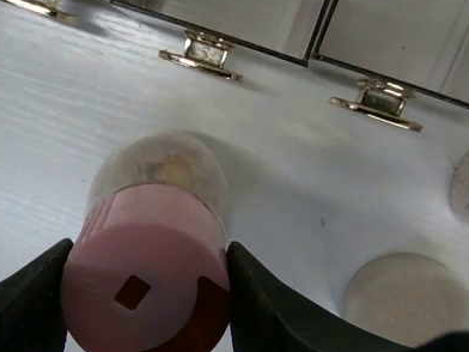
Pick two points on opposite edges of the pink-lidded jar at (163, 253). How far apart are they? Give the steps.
True span ≈ 4.2 cm
Edge pixels: (71, 253), (225, 253)
Apparent span = 225 − 71 = 154 px
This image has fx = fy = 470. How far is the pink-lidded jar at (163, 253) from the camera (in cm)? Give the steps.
Distance from the camera = focal length × true span / apparent span = 470 × 4.2 / 154 = 12.8 cm
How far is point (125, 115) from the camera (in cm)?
24.8
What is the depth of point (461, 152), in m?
0.238
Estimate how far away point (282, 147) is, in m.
0.245
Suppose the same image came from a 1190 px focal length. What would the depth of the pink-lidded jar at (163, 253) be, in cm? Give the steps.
Distance from the camera = focal length × true span / apparent span = 1190 × 4.2 / 154 = 32.5 cm
